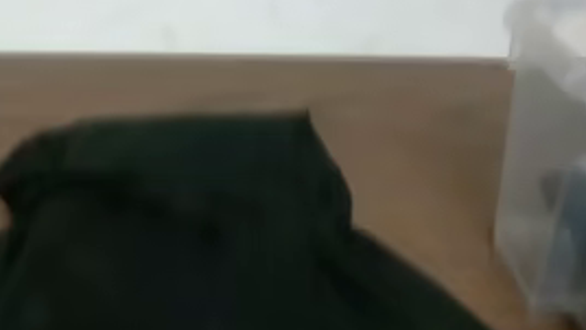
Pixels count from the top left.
- Where along the depth axis is the surface at (412, 154), counting from the camera, in cm? A rough figure will do. Say it as you would aloud.
- Fifty centimetres.
- Estimate how far from the lens the surface at (315, 160) is. Measure in cm. A rough figure will do. Say it as you would aloud.
- Forty-two centimetres.
- From the camera, how far is the surface at (396, 296), in cm? A rough figure will do. Say it as you would aloud.
- Thirty-two centimetres.
- what is distance between the surface at (499, 16) and the surface at (412, 154)
Measure in cm. A rough figure will do. Say it as you would aloud.
- Eighteen centimetres.
- Is the camera more than 34 centimetres away from the surface at (499, 16)?
- Yep.
- What's the depth to the surface at (239, 81), in cm? A rough figure will do. Say it as you would aloud.
- Fifty-eight centimetres.
